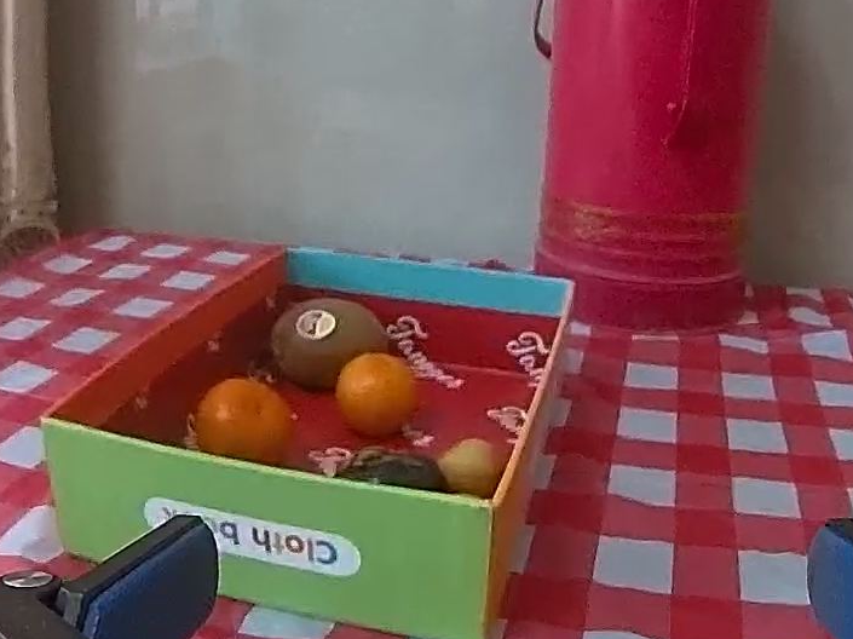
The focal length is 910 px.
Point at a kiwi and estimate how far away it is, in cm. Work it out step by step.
Location: (317, 337)
Endpoints: (279, 369), (366, 309)
Apparent size = sqrt((366 - 279)^2 + (369 - 309)^2) = 106 px
Physical size: about 5.6 cm
Distance from the camera = focal length * physical size / apparent size = 910 * 5.6 / 106 = 48.1 cm
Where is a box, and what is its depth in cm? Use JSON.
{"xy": [404, 560], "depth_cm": 27.8}
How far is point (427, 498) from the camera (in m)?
0.268
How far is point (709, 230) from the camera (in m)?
0.582
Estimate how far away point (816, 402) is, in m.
0.498
